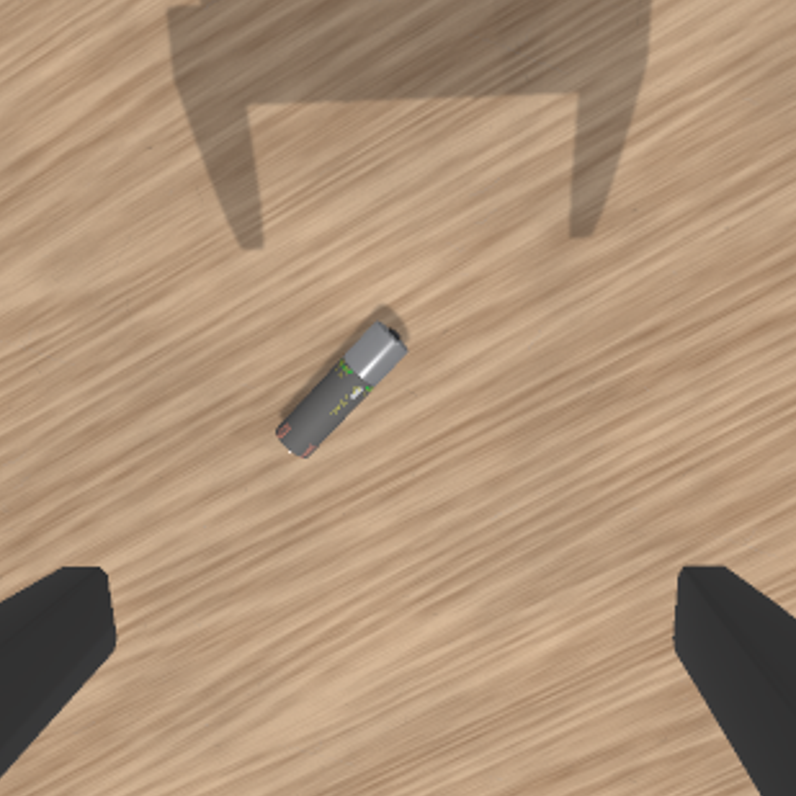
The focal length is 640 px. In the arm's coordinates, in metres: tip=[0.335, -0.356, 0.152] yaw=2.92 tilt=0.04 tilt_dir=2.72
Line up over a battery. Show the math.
Battery: pixel (341, 390)
Going straight down, the gripper lands at: (408, 423)
Offset right in the image ≈ -0.021 m
Offset up in the image ≈ 0.015 m
Image right, in the arm's axes = (cos(yaw), sin(yaw)) = (cos(2.92), sin(2.92)) = (-0.976, 0.220)
Image up, in the arm's axes = (-sin(yaw), cos(yaw)) = (-0.220, -0.976)
Move = offset right × image right + offset up × image up = -0.021 × (-0.976, 0.220) + 0.015 × (-0.220, -0.976) = (0.017, -0.019) m
Goal = tip + move = (0.335, -0.356) + (0.017, -0.019) = (0.352, -0.375) m
Length of the move = √(0.017² + (-0.019)²) = 0.025 m
Lined up to begin with (within 0.02 m)? 0.025 ≥ 0.02, so no
